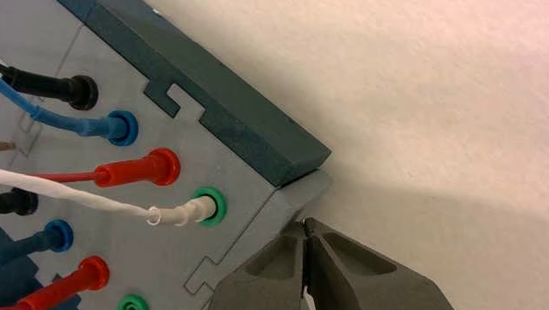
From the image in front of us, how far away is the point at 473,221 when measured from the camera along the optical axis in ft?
0.624

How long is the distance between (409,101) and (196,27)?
0.135 meters

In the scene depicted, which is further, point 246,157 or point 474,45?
point 474,45

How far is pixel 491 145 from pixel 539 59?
0.152ft

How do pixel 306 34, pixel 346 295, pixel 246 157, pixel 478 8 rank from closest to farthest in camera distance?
pixel 346 295, pixel 246 157, pixel 478 8, pixel 306 34

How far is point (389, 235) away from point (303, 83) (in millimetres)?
98

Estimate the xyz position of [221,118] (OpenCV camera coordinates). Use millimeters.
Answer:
(-23, -16, 164)

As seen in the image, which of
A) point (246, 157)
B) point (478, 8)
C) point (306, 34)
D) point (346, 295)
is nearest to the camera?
point (346, 295)

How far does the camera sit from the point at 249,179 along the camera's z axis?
162 millimetres

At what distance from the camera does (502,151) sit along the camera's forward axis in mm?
185

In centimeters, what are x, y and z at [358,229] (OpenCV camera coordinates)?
(4.8, 4.3, 20.9)

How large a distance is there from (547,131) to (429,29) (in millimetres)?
77

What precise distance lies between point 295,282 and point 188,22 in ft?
0.641

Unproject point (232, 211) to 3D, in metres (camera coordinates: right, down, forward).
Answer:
(-0.018, 0.025, 0.166)

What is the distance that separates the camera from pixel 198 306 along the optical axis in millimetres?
180

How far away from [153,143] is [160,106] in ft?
0.058

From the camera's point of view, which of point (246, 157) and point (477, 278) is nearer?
point (246, 157)

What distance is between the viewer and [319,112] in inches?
8.37

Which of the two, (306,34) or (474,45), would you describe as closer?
(474,45)

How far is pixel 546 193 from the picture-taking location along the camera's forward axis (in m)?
0.179

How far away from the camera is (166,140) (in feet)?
0.571

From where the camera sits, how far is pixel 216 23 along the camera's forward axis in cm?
22.9

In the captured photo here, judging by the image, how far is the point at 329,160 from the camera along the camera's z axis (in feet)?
0.697
